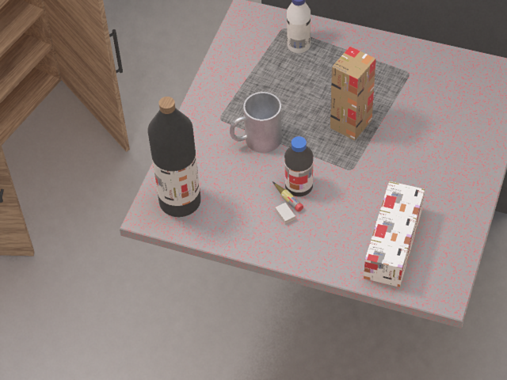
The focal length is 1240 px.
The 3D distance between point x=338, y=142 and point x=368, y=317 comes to 3 feet.
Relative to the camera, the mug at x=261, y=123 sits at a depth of 8 feet.
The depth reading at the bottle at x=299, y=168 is 8 feet.
